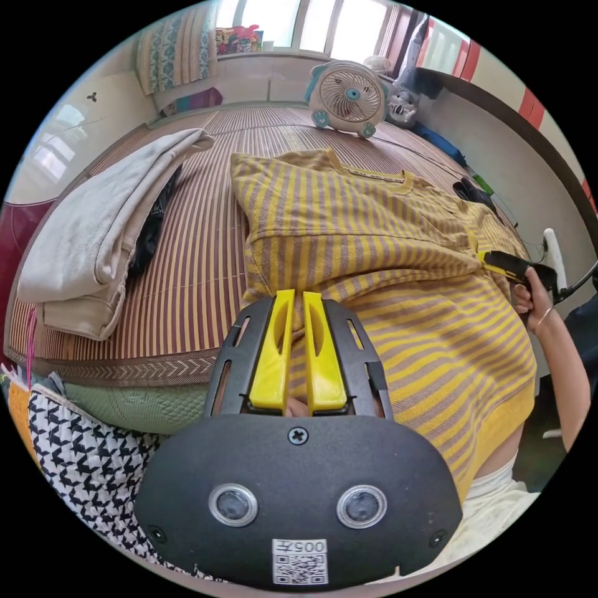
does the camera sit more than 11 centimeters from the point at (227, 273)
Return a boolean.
true

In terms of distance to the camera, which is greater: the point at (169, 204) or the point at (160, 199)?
point at (169, 204)

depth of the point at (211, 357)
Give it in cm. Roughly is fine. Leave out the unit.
16

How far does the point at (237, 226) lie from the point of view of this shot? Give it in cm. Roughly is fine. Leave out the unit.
22

